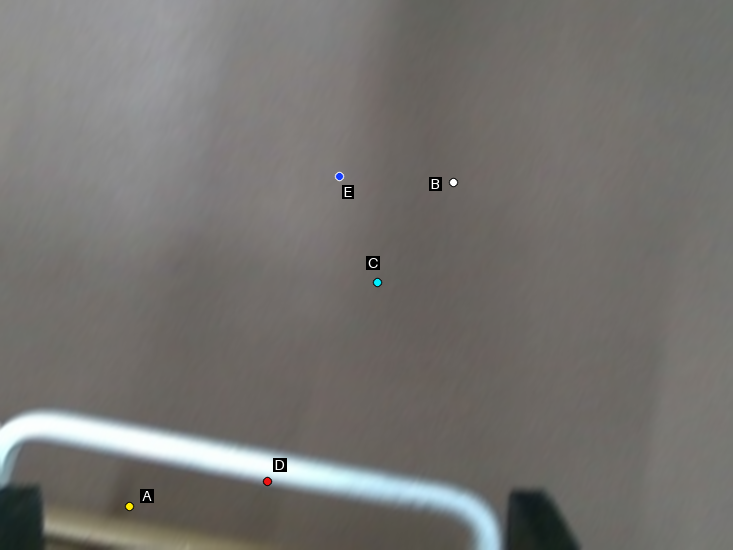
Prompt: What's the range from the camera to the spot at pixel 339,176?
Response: Looks like 40.7 cm.

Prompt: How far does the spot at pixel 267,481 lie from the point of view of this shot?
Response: The spot at pixel 267,481 sits about 39.5 cm away.

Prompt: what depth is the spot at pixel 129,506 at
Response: It's about 38.6 cm away.

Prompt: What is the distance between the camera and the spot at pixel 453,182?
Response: The depth is 41.5 cm.

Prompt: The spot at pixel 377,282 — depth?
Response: I'd estimate 40.7 cm.

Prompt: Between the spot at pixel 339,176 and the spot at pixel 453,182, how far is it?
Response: 6.0 cm

